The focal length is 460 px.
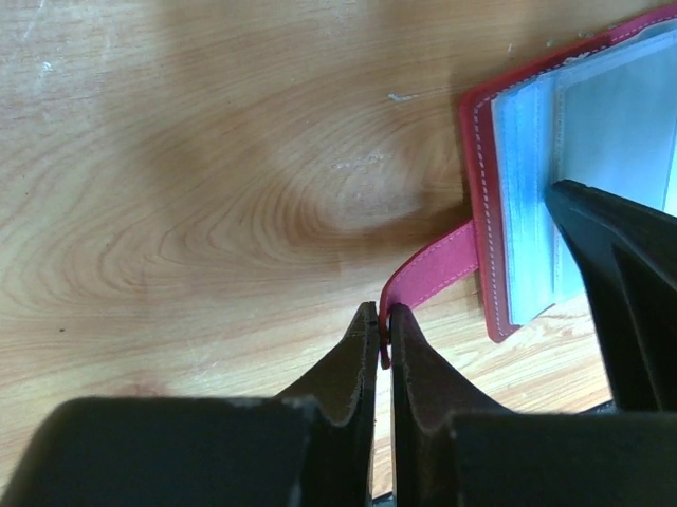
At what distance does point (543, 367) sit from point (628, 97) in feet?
0.446

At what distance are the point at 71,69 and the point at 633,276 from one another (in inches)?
5.72

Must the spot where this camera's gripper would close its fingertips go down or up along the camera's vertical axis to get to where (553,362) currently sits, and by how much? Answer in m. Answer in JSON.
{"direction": "down", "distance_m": 0.037}

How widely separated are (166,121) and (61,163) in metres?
0.026

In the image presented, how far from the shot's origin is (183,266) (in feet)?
0.456

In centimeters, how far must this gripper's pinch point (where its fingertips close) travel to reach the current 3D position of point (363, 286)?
1.7

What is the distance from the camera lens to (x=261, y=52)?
0.116m

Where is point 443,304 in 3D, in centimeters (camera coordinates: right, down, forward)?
(4.2, 2.0, 17.8)

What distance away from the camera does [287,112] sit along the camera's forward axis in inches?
4.93

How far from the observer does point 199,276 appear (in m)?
0.142

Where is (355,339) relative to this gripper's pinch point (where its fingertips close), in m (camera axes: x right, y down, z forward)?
(-0.011, 0.001, -0.041)

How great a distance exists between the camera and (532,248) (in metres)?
0.155

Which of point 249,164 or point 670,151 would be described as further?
point 670,151

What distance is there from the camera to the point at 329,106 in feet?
0.418

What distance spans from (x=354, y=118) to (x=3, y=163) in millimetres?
85

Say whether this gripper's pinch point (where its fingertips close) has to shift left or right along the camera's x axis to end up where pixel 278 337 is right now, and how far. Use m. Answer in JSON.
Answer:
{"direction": "left", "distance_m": 0.036}

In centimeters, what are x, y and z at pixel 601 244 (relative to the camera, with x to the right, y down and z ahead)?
(7.5, -0.3, 12.3)

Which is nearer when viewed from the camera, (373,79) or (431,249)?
(373,79)

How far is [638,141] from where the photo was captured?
15.0cm

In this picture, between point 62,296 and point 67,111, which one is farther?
point 62,296

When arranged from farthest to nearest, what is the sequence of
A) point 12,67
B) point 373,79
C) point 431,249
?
point 431,249
point 373,79
point 12,67

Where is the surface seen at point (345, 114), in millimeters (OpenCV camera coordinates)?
(2, -39, 130)

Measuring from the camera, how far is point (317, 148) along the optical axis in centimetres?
13.2

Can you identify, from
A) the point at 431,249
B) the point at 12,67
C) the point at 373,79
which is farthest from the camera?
the point at 431,249

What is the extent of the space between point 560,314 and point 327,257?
4.83 inches

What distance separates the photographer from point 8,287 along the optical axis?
128 millimetres

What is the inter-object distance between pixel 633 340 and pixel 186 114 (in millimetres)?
137
